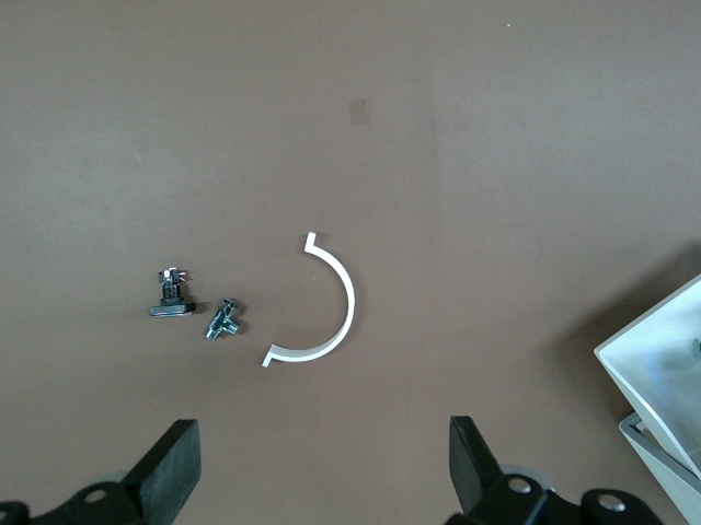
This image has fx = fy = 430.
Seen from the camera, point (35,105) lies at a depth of 21.8 in.
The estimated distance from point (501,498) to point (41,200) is 26.7 in.
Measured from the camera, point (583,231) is 22.2 in away.
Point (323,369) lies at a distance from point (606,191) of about 17.7 in.
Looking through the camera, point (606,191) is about 21.8 in away.
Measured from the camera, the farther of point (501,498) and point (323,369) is point (323,369).
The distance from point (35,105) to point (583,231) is 29.3 in.
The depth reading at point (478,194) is 22.0 in.
